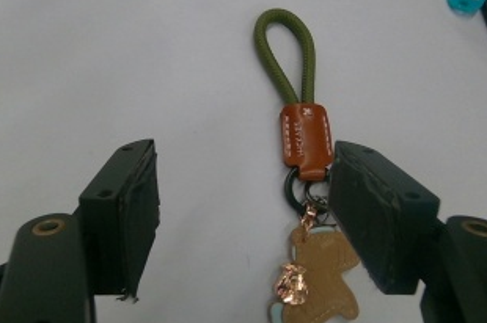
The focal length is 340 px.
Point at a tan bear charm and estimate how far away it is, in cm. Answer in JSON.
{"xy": [321, 300], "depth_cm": 16.2}
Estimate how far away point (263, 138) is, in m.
0.185
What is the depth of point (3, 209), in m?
0.157
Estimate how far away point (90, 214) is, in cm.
7.5
